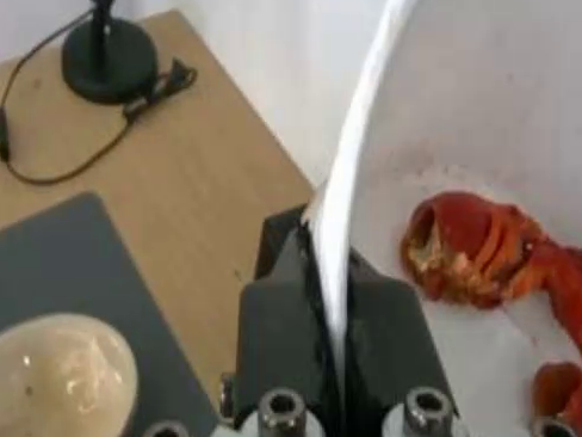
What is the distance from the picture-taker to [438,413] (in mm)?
88

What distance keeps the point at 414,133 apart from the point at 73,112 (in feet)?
2.456

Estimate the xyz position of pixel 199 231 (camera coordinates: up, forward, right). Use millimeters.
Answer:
(-13, 770, -122)

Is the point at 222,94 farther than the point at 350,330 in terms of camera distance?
Yes

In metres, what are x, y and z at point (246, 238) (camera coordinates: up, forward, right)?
(-0.021, 0.778, -0.061)

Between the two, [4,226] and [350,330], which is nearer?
[350,330]

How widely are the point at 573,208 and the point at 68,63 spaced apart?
2.666 feet

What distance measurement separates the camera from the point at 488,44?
18.8cm

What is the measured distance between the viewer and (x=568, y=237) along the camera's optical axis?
0.733 ft

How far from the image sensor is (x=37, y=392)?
562 mm

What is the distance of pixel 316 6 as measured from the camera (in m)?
0.784

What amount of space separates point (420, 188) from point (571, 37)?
59 millimetres

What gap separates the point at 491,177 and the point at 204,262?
558 mm

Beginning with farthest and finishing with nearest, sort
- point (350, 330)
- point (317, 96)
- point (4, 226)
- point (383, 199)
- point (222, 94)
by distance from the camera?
1. point (222, 94)
2. point (317, 96)
3. point (4, 226)
4. point (383, 199)
5. point (350, 330)

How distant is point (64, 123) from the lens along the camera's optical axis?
2.723 ft

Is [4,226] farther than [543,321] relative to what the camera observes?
Yes

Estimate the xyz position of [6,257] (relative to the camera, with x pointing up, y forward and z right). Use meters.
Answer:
(-0.034, 0.667, -0.336)

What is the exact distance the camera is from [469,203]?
20.2 cm

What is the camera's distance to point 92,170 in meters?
0.791

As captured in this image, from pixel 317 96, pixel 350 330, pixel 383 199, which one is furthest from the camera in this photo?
pixel 317 96

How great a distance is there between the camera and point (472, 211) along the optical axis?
20.2 cm

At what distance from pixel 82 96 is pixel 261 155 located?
27.7 centimetres

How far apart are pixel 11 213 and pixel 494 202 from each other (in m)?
0.664
